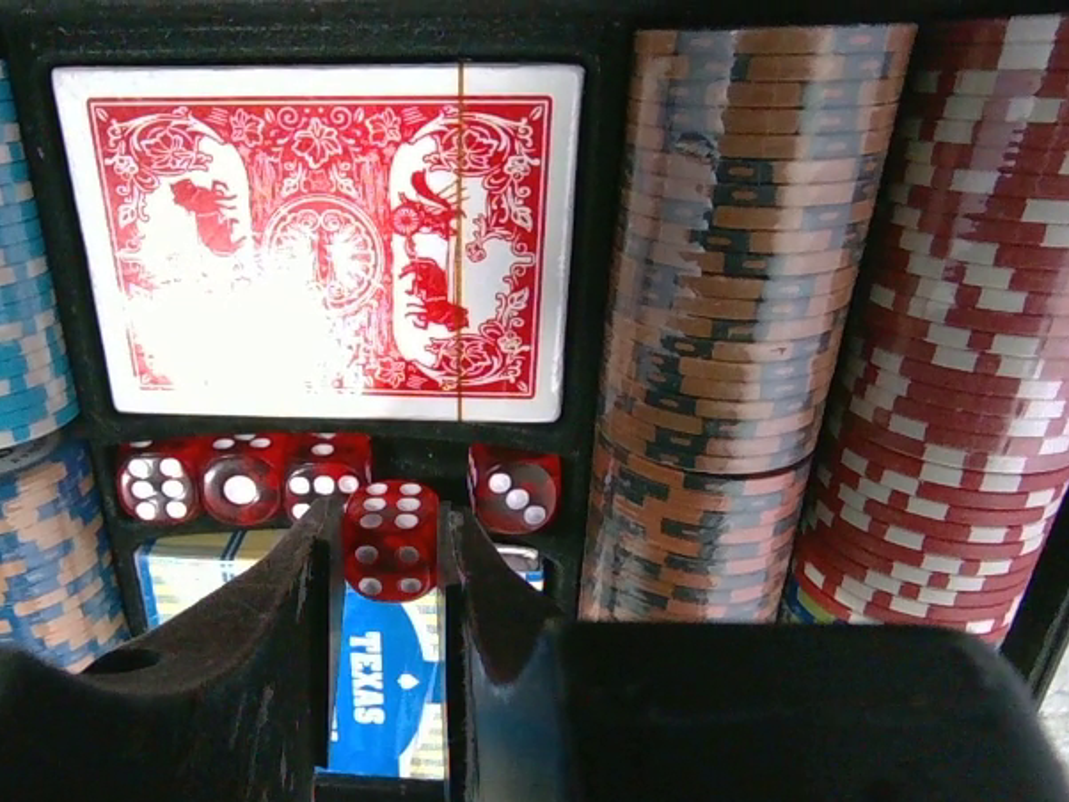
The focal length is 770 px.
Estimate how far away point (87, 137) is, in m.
0.13
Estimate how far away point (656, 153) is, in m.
0.12
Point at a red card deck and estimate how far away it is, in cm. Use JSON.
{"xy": [316, 240], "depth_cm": 13.9}
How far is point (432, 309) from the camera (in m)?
0.14
